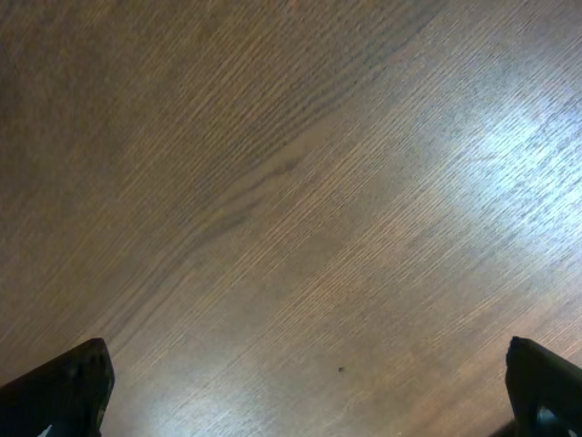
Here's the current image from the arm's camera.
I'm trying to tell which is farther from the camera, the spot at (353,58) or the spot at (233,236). The spot at (233,236)
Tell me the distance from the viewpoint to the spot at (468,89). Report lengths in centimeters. Approximately 24.0 centimetres
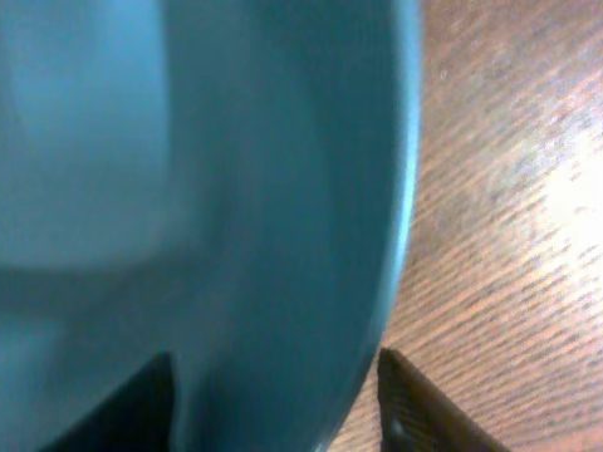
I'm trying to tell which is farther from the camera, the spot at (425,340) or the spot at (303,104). The spot at (425,340)
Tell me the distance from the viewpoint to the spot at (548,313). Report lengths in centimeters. Approximately 10.3 centimetres
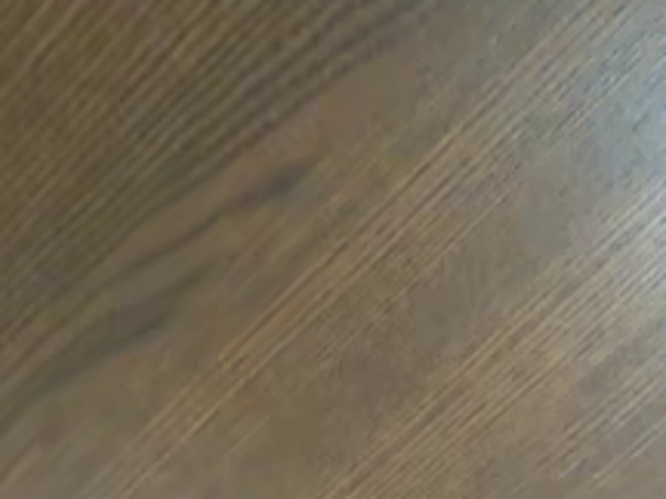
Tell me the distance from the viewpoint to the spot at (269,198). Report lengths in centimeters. Approximately 25.5 centimetres
